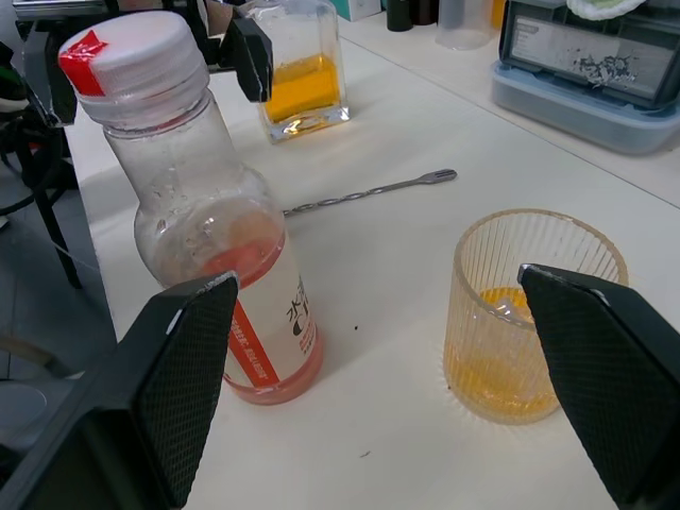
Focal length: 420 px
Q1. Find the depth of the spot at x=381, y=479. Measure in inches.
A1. Roughly 8.3 inches

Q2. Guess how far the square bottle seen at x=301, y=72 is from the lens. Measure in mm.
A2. Roughly 403 millimetres

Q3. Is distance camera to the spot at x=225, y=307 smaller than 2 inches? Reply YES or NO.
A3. NO

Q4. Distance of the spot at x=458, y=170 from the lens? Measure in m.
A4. Roughly 0.370 metres

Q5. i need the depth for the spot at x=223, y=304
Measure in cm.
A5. Roughly 9.3 centimetres

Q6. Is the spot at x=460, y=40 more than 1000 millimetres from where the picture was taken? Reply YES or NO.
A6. NO

